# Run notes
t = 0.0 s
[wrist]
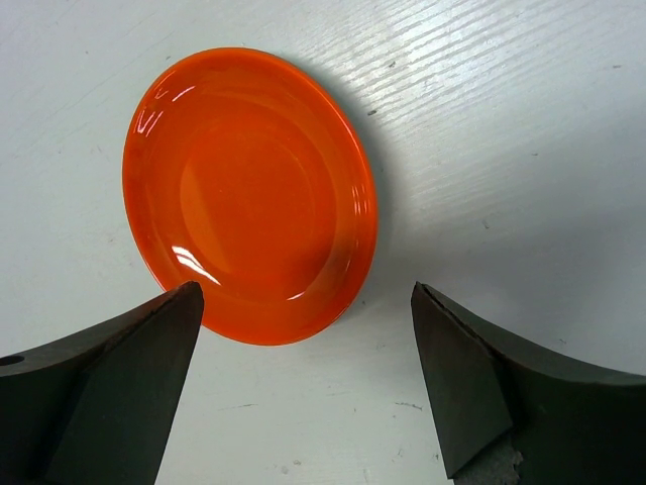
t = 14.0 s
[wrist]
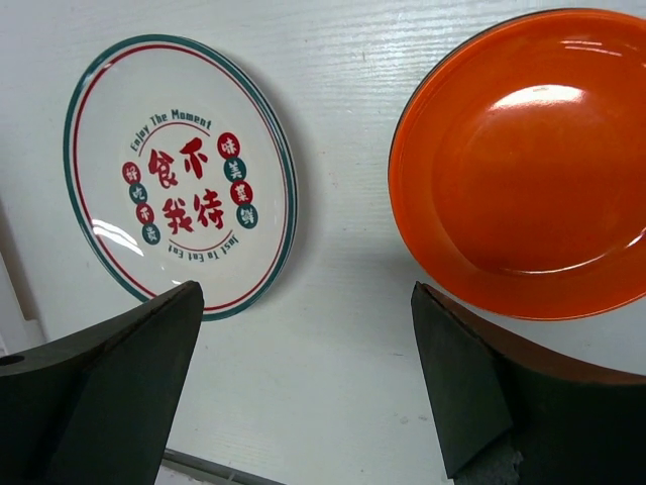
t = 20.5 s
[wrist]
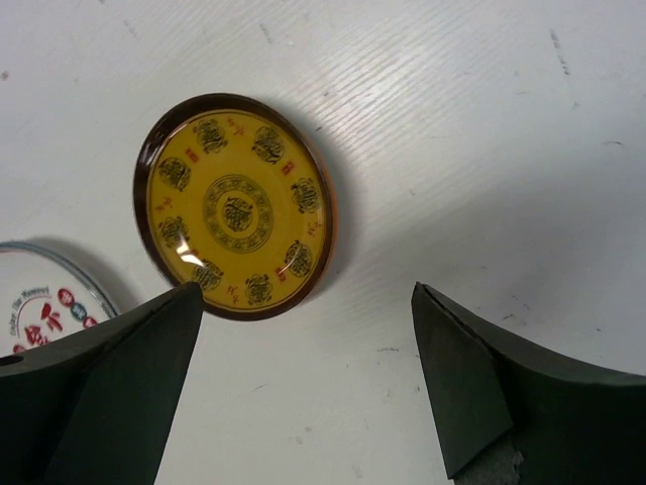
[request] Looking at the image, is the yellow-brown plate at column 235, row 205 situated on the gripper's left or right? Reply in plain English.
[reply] To center on the yellow-brown plate at column 235, row 205, the arm must translate left.
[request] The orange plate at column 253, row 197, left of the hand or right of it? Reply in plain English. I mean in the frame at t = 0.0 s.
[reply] The side of the gripper that the orange plate at column 253, row 197 is on is the left.
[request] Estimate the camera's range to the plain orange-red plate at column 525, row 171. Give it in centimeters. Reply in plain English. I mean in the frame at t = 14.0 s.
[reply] The plain orange-red plate at column 525, row 171 has a depth from the camera of 20.9 centimetres.
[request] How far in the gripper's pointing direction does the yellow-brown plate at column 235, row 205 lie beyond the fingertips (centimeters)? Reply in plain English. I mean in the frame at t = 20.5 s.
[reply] Along the tool axis, the yellow-brown plate at column 235, row 205 sits beyond the tool tip by 11.2 centimetres.
